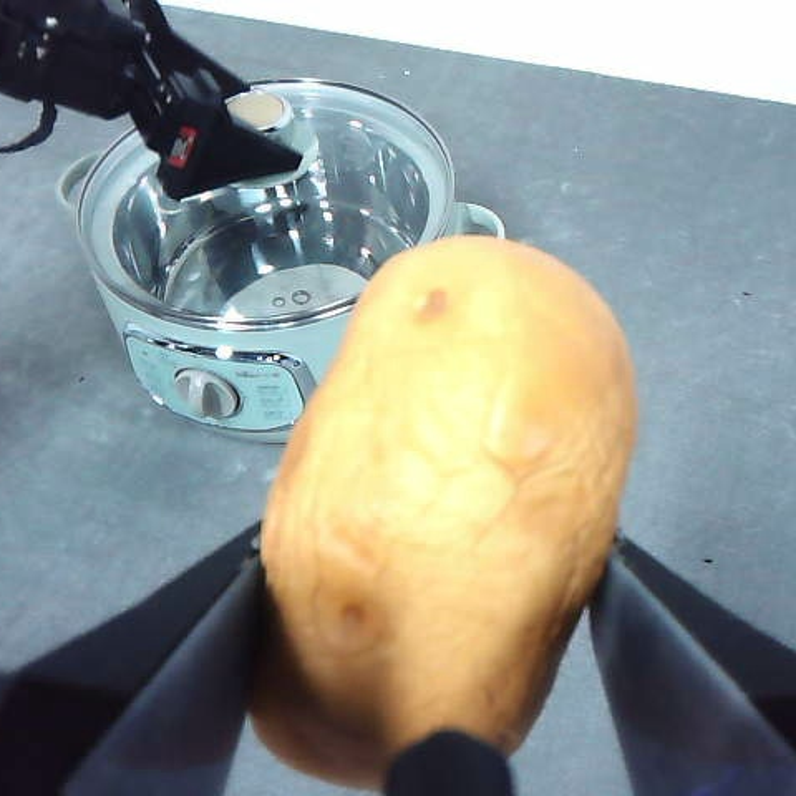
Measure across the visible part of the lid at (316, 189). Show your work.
Physical size ~ 23.6 cm
Endpoints: (97, 274), (439, 142)
Size in pixels = sqrt((439 - 97)**2 + (274 - 142)**2) = 367 px
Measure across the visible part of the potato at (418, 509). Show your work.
Physical size ~ 4.9 cm
Endpoints: (280, 462), (600, 572)
Size in pixels = sqrt((600 - 280)**2 + (572 - 462)**2) = 338 px
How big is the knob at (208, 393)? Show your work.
Physical size ~ 3.7 cm
Endpoints: (178, 393), (237, 393)
Size in pixels = 237 - 178 = 59 px
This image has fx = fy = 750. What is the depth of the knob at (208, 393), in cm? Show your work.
Distance from the camera = focal length * physical size / size in pixels = 750 * 3.7 / 59 = 47.0 cm
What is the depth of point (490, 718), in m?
0.10
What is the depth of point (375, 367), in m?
0.10
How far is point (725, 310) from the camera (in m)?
0.59
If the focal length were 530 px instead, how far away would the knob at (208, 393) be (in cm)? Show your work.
Distance from the camera = focal length * physical size / size in pixels = 530 * 3.7 / 59 = 33.2 cm
